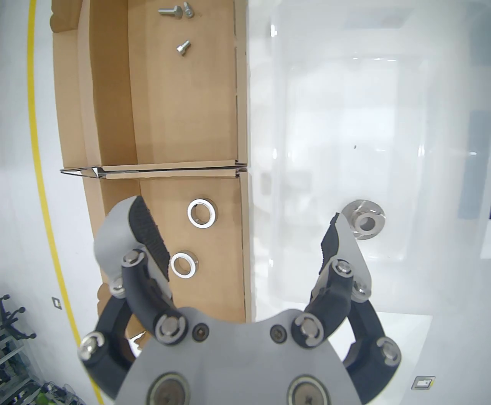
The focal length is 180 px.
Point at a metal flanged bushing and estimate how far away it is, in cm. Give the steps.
Pixel: (365, 217)
Edges: (356, 200), (375, 235)
Apparent size = sqrt((375 - 356)^2 + (235 - 200)^2) = 40 px
Real size: about 5.2 cm
Depth = focal length * real size / apparent size = 180 * 5.2 / 40 = 23.4 cm
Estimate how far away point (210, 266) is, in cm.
32.8
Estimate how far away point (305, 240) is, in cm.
27.8
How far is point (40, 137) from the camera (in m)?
1.318
